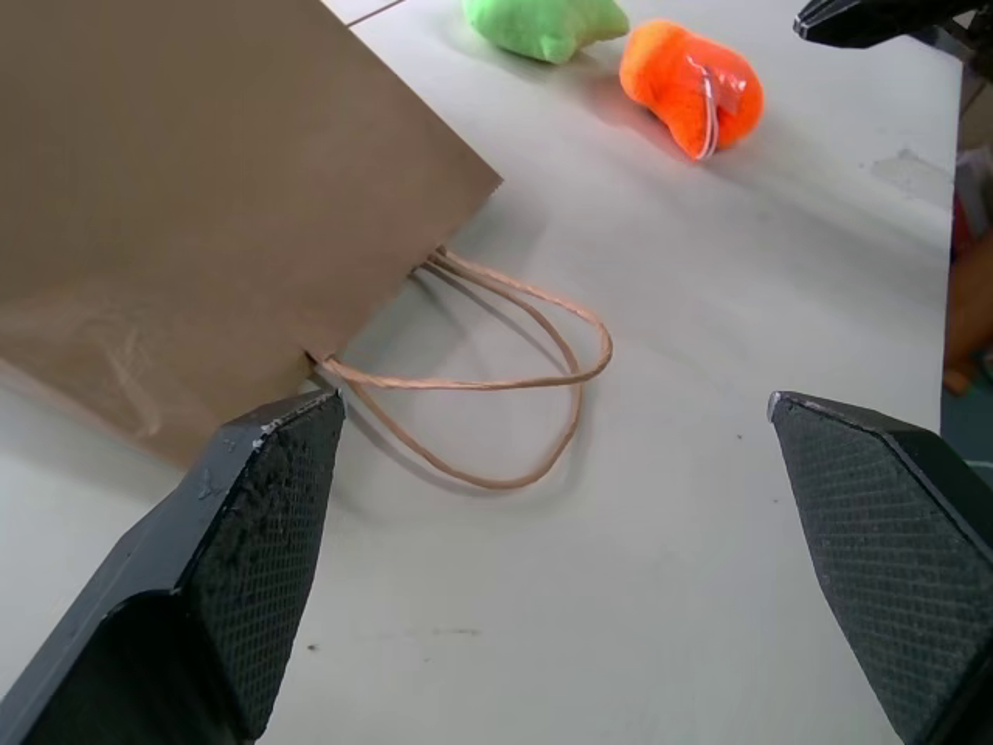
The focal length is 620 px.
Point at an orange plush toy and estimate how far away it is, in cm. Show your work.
Position in the image: (694, 81)
Endpoints: (637, 28), (743, 134)
Size in the image = √((743 - 637)² + (134 - 28)²) = 150 px
Physical size ≈ 9.0 cm
Distance = focal length × physical size / size in the image = 620 × 9.0 / 150 = 37.2 cm
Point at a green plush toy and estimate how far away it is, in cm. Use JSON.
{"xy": [543, 30], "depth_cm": 37.1}
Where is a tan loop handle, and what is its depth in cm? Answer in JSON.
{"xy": [439, 263], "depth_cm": 26.4}
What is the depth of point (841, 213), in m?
0.38
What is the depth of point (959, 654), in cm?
6.1
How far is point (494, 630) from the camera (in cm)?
18.0
